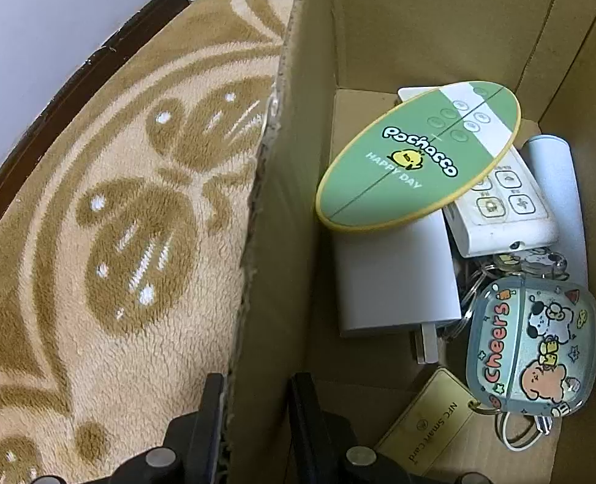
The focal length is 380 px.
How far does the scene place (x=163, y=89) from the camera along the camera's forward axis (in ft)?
0.861

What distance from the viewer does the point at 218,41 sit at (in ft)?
0.915

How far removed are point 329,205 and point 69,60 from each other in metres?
1.043

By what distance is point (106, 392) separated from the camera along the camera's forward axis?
17.1 cm

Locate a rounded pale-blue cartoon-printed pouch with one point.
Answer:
(535,345)

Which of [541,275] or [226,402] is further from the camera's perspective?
[541,275]

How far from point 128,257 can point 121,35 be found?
1.032 meters

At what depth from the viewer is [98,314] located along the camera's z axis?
0.629 feet

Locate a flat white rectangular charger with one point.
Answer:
(397,275)

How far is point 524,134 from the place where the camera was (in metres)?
0.196

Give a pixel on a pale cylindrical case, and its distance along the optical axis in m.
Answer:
(556, 177), 0.154 m

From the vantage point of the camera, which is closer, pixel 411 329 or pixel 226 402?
pixel 226 402

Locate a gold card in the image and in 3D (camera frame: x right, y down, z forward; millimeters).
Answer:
(430, 421), at (59, 74, 142)

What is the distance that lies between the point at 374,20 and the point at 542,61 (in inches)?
3.69

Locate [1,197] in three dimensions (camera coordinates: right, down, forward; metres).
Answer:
(-0.778, -0.147, 0.780)

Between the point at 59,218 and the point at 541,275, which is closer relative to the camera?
the point at 541,275

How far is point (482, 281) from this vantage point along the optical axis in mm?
142

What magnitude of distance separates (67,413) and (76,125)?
0.742ft

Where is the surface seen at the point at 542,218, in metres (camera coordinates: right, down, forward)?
(0.103, -0.013, 0.136)

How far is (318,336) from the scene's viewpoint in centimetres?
16.2

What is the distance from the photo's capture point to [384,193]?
0.141 meters

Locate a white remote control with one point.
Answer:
[504, 207]
